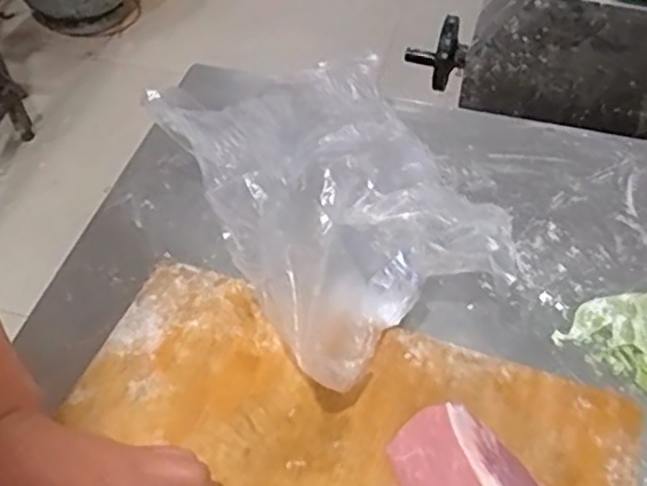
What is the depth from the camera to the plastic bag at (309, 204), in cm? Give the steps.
Opposite edges: (153, 90), (348, 392)
True size across the line of sight: about 27.5 cm
Size in the image = sqrt((348 - 153)^2 + (392 - 90)^2) = 359 px
Focal length: about 700 px
Distance = focal length * true size / size in the image = 700 * 27.5 / 359 = 53.6 cm
